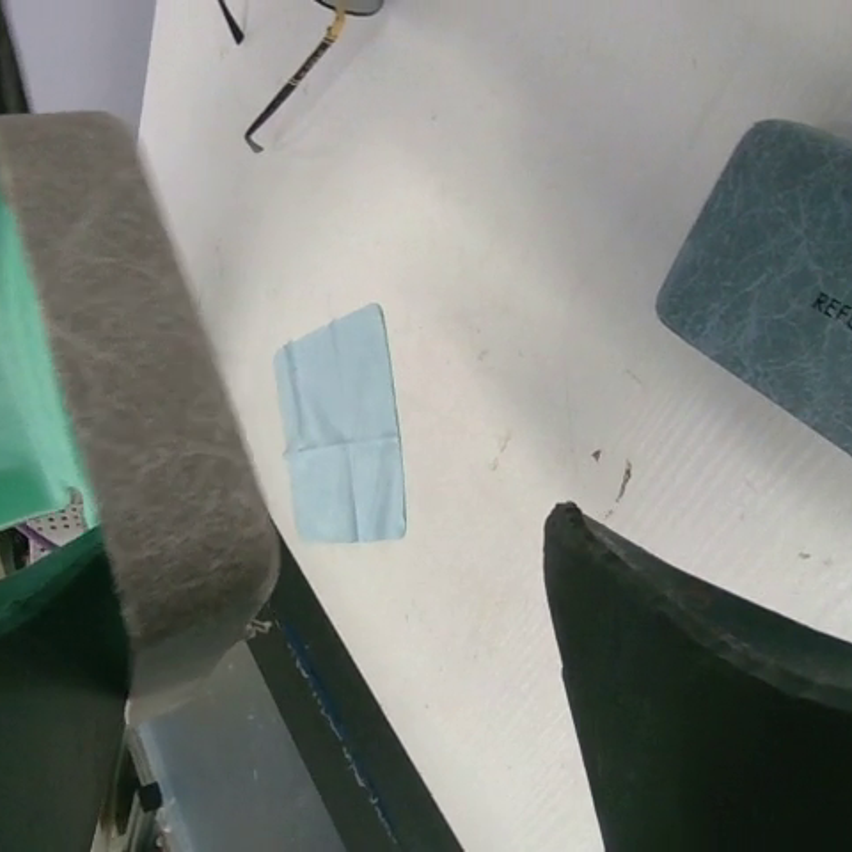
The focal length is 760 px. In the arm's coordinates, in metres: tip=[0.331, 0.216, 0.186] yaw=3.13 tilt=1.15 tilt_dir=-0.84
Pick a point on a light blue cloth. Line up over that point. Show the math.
Light blue cloth: at (334, 380)
Where the gripper would land: (784, 435)
Gap right in the image ~ -0.273 m
Gap up in the image ~ -0.001 m
Image right, in the arm's axes = (cos(yaw), sin(yaw)) = (cos(3.13), sin(3.13)) = (-1.000, 0.012)
Image up, in the arm's axes = (-sin(yaw), cos(yaw)) = (-0.012, -1.000)
Move = gap right * image right + gap up * image up = -0.273 * (-1.000, 0.012) + (-0.001) * (-0.012, -1.000) = (0.273, -0.002) m
Goal = tip + move = (0.331, 0.216) + (0.273, -0.002) = (0.604, 0.214) m
Length of the move = sqrt(0.273**2 + (-0.002)**2) = 0.273 m
Lined up before moving (within 0.02 m)? 0.273 >= 0.02, so no
